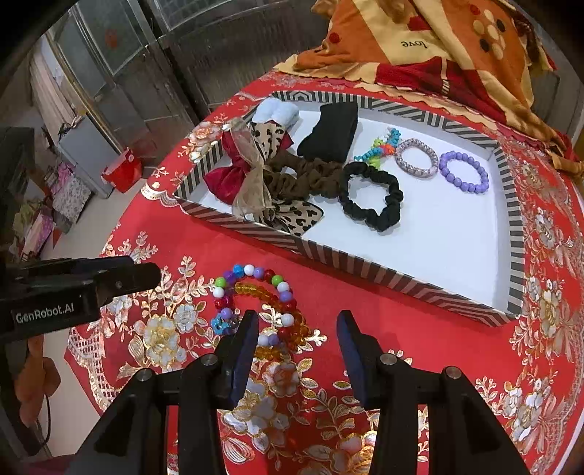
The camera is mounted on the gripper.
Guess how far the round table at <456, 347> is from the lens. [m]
Approximately 0.131 m
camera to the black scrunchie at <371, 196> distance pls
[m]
Approximately 0.200 m
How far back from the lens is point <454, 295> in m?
Approximately 0.115 m
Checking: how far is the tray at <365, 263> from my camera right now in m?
Approximately 0.139 m
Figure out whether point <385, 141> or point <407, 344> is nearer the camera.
Point <407, 344>
